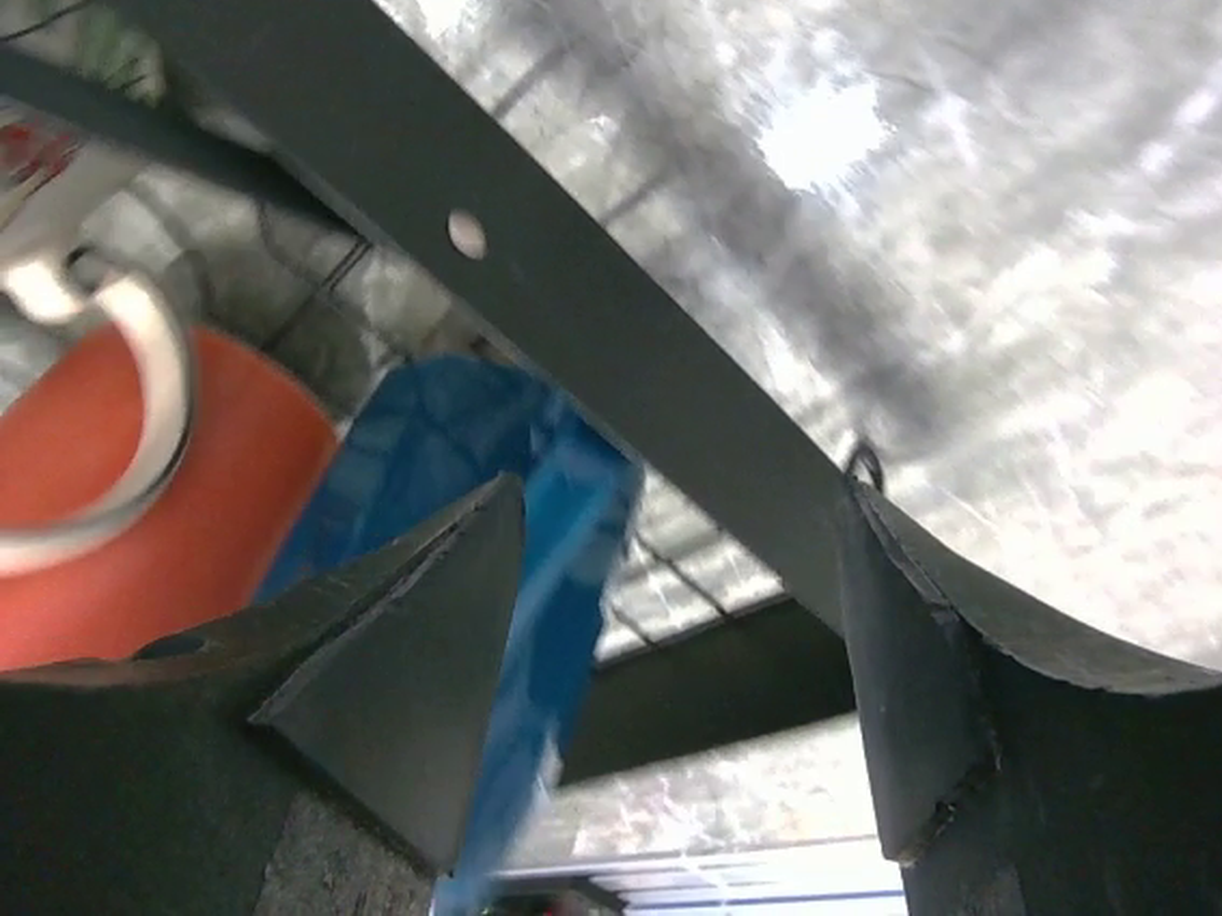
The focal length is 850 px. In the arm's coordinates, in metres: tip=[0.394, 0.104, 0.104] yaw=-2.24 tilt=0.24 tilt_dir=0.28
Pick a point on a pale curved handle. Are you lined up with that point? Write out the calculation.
Pale curved handle: pixel (39, 285)
Where the gripper would land: (754, 246)
Gap right in the image ≈ -0.135 m
Gap up in the image ≈ 0.019 m, ignoring height (the point only appears below the landing spot because of the viewpoint)
Image right, in the arm's axes = (cos(yaw), sin(yaw)) = (cos(-2.24), sin(-2.24)) = (-0.620, -0.784)
Image up, in the arm's axes = (-sin(yaw), cos(yaw)) = (0.784, -0.620)
Move = gap right × image right + gap up × image up = -0.135 × (-0.620, -0.784) + 0.019 × (0.784, -0.620) = (0.099, 0.094) m
Target = tip + move = (0.394, 0.104) + (0.099, 0.094) = (0.493, 0.198) m
Length of the move = √(0.099² + 0.094²) = 0.137 m
Lined up (within 0.02 m)? 0.137 ≥ 0.02, so no
